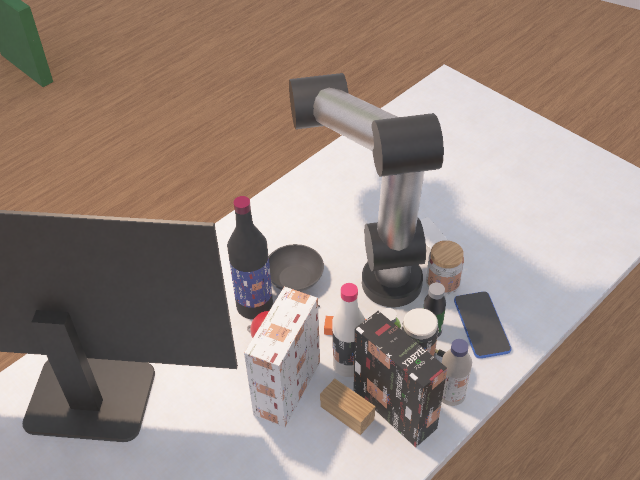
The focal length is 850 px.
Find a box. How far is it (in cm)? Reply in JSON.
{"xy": [398, 378], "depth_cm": 143.1}
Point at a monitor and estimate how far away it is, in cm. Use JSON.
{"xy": [108, 313], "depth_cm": 138.7}
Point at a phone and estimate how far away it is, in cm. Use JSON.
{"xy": [482, 325], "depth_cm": 169.4}
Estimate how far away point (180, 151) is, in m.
2.99
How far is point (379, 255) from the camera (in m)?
1.64
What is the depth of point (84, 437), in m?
1.54
